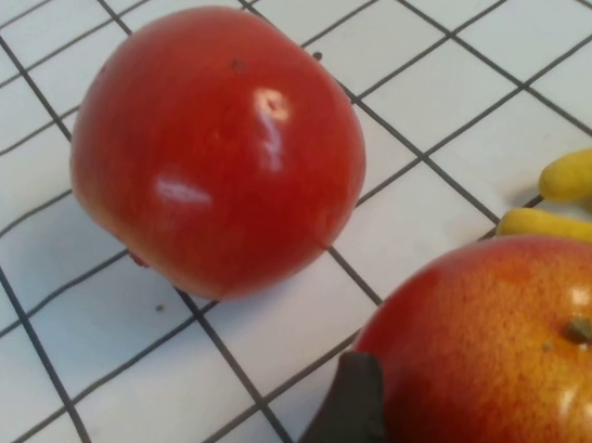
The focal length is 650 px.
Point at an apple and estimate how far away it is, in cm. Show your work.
Position in the image: (219, 146)
Endpoints: (102, 68), (333, 238)
Size in the image = sqrt((333 - 102)^2 + (238 - 68)^2) = 287 px
Real size: about 7.7 cm
Depth = focal length * real size / size in the image = 650 * 7.7 / 287 = 17.4 cm
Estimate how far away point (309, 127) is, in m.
0.169
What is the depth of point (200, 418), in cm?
20.1
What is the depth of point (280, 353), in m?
0.208
